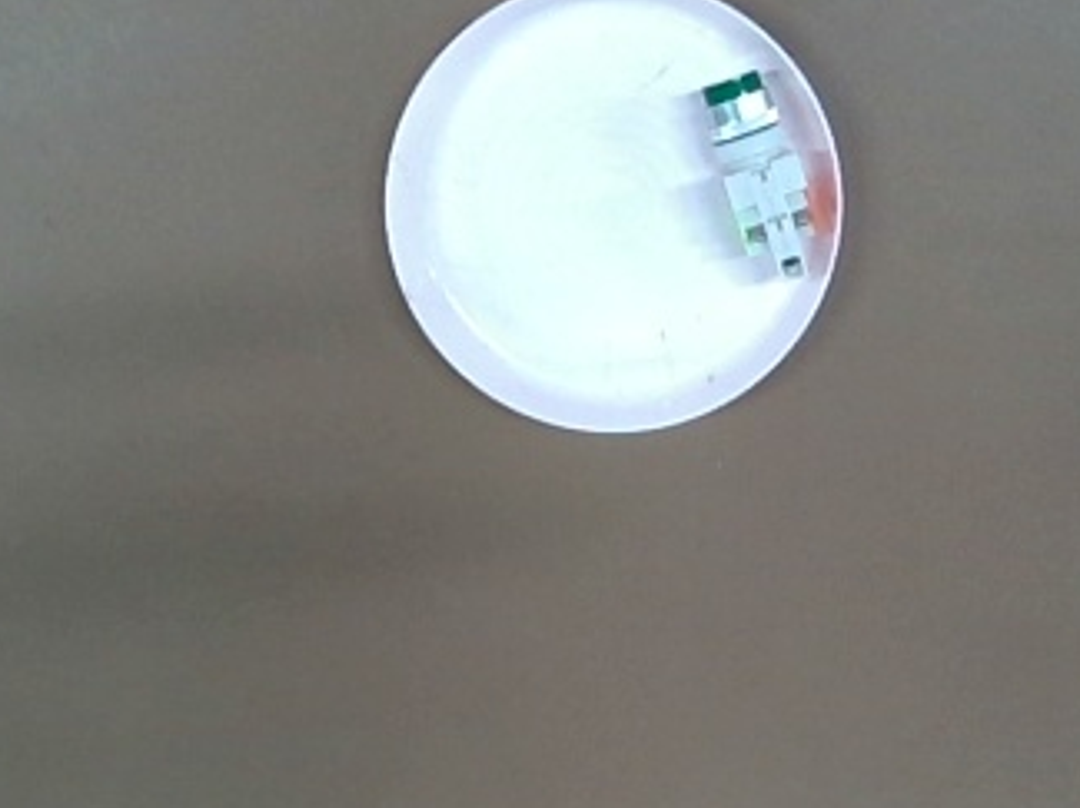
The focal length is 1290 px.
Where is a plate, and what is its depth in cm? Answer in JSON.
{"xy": [566, 254], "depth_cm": 54.2}
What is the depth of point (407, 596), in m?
0.58
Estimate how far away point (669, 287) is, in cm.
54.3
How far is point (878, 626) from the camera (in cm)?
57.3
